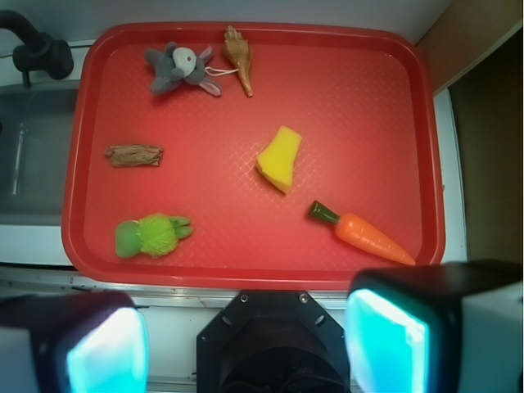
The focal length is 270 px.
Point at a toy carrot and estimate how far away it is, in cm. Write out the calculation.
Location: (367, 236)
Edge pixels: (310, 208), (413, 259)
Span in pixels = sqrt((413 - 310)^2 + (259 - 208)^2) = 115 px
Actual span ≈ 12.6 cm
Distance = focal length * actual span / span in pixels = 270 * 12.6 / 115 = 29.6 cm
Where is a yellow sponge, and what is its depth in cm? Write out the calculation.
Location: (279, 158)
Edge pixels: (267, 180), (302, 137)
Span in pixels = sqrt((302 - 267)^2 + (180 - 137)^2) = 55 px
Actual span ≈ 5.6 cm
Distance = focal length * actual span / span in pixels = 270 * 5.6 / 55 = 27.5 cm
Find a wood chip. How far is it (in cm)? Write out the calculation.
Location: (133, 155)
Edge pixels: (133, 144), (134, 166)
Span in pixels = sqrt((134 - 133)^2 + (166 - 144)^2) = 22 px
Actual span ≈ 2.4 cm
Distance = focal length * actual span / span in pixels = 270 * 2.4 / 22 = 29.5 cm
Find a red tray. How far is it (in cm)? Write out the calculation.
Location: (360, 123)
Edge pixels: (70, 152), (438, 160)
Span in pixels = sqrt((438 - 70)^2 + (160 - 152)^2) = 368 px
Actual span ≈ 41.0 cm
Distance = focal length * actual span / span in pixels = 270 * 41.0 / 368 = 30.1 cm
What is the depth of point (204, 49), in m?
0.317
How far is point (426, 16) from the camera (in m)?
0.285
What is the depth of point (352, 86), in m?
0.313
